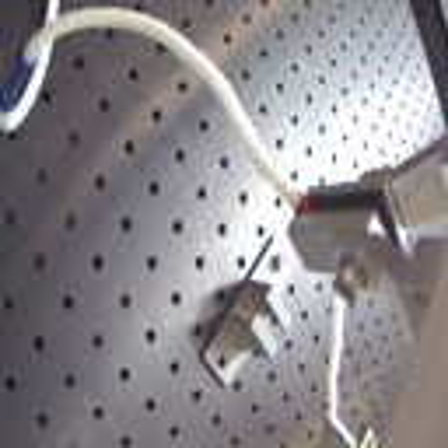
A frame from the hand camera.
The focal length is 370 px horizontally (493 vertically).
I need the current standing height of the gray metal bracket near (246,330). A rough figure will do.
0.03 m

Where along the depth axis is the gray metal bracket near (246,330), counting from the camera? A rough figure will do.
0.24 m

